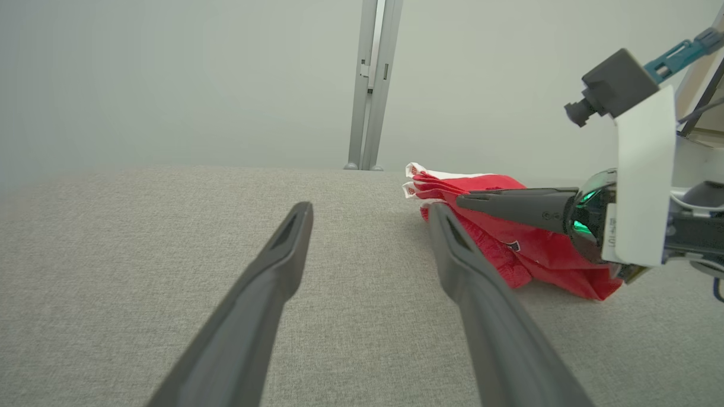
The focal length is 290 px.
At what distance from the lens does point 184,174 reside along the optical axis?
394mm

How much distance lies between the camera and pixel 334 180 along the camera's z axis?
426 mm

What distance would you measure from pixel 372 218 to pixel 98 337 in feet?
0.836

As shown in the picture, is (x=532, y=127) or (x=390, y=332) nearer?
(x=390, y=332)

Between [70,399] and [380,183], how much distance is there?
36.5 cm

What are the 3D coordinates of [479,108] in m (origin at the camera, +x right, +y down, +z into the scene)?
(0.314, -0.257, 0.765)

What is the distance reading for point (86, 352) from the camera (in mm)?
183

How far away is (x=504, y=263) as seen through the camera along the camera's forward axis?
0.269 metres

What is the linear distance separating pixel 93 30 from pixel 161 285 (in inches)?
25.43

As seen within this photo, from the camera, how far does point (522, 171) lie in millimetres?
904

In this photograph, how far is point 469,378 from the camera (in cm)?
20.1

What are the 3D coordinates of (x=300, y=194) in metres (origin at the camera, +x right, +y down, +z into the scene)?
(-0.078, -0.012, 0.373)

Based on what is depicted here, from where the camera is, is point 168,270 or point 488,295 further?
point 168,270

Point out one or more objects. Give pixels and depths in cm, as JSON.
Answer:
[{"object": "garment", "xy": [539, 250], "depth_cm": 25.1}]

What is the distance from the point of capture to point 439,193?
0.291 meters

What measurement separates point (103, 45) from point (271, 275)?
0.785 m

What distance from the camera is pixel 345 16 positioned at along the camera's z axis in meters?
0.613

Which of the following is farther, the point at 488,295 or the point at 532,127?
the point at 532,127
